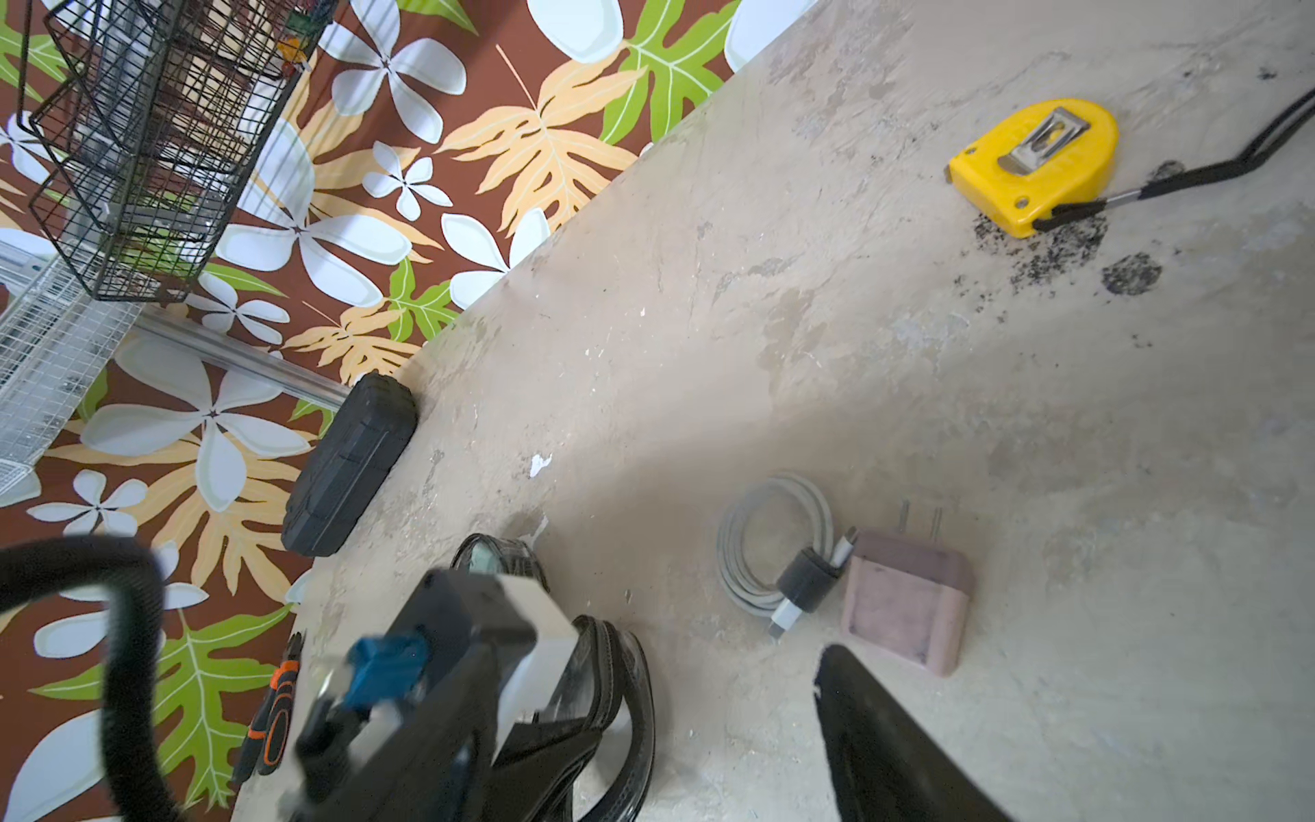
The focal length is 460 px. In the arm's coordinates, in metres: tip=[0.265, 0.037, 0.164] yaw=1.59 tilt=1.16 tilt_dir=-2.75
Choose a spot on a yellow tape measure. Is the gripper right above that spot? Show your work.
Yellow tape measure: at (1038, 164)
Going straight down, the gripper lands at: (890, 699)
Error right in the image ≈ 0.126 m
Error up in the image ≈ 0.201 m
Image right, in the arm's axes = (cos(yaw), sin(yaw)) = (cos(1.59), sin(1.59)) = (-0.019, 1.000)
Image up, in the arm's axes = (-sin(yaw), cos(yaw)) = (-1.000, -0.019)
Move = error right × image right + error up × image up = 0.126 × (-0.019, 1.000) + 0.201 × (-1.000, -0.019) = (-0.203, 0.122) m
Target = tip + move = (0.265, 0.037) + (-0.203, 0.122) = (0.062, 0.159) m
Distance to move = √((-0.203)² + 0.122²) = 0.237 m
Lined up (within 0.02 m)? 0.237 ≥ 0.02, so no
